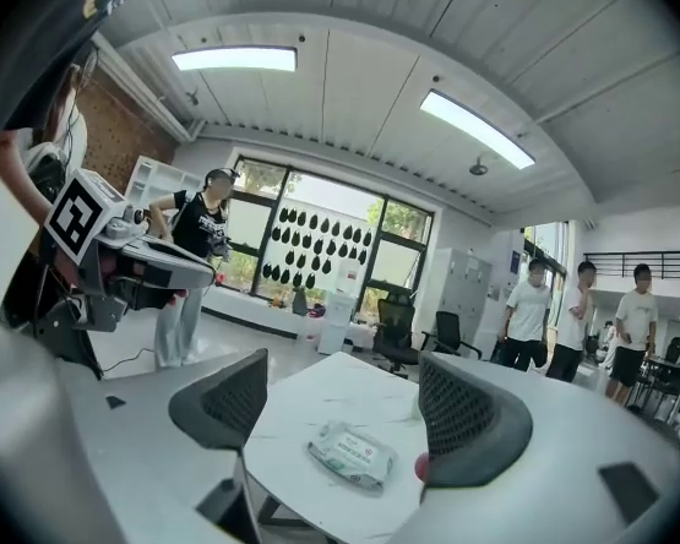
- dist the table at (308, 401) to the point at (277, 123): 329 cm
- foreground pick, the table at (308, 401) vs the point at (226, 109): The table at (308, 401)
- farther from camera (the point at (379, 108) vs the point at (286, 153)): The point at (286, 153)
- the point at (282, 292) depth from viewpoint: 284 cm
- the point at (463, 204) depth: 262 cm
